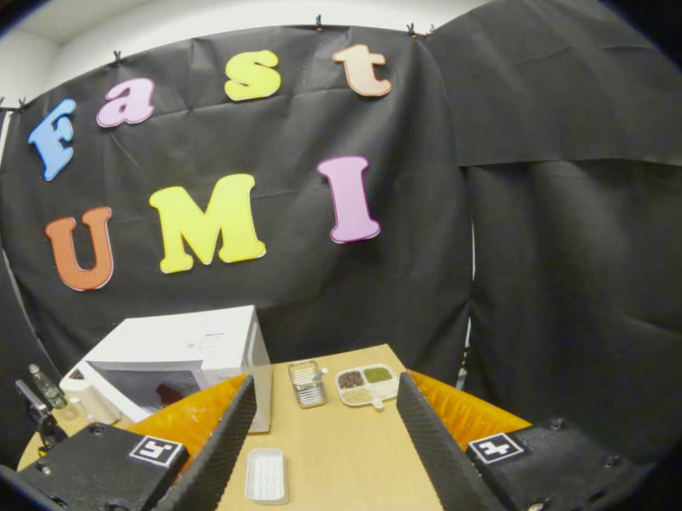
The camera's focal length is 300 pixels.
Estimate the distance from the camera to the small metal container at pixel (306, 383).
69.9 cm
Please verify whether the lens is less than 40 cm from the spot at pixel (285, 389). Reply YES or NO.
NO
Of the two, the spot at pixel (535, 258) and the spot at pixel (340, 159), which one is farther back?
the spot at pixel (340, 159)
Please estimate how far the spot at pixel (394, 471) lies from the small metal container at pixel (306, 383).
37.0 cm
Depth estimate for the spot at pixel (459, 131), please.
87.1 cm
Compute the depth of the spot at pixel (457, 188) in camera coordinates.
93.9 cm
